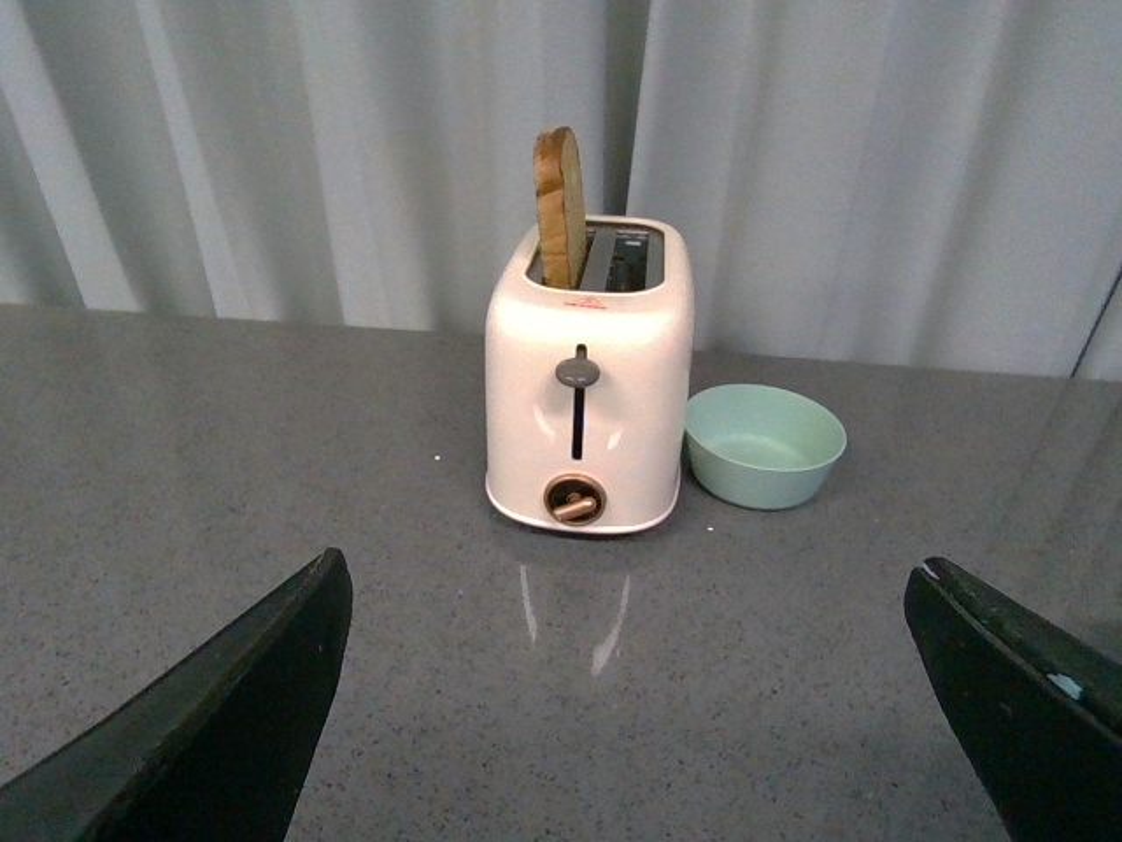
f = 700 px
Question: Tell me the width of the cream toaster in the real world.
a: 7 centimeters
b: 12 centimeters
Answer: b

